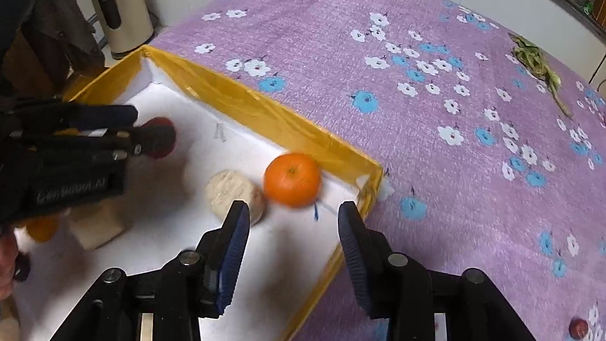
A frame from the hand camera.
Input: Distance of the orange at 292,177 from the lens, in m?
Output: 0.155 m.
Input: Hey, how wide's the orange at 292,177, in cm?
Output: 3.4 cm.
